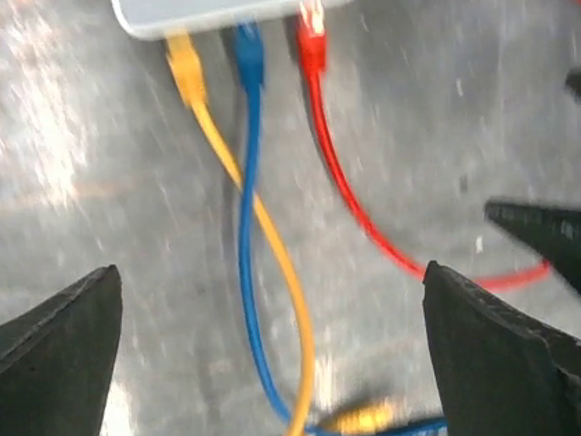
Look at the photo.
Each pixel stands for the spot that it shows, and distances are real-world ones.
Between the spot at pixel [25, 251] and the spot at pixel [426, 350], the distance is twenty-four centimetres.
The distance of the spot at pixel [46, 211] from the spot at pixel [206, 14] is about twelve centimetres.
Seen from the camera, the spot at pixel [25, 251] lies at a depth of twenty-nine centimetres.
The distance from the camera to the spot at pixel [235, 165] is twenty-nine centimetres.
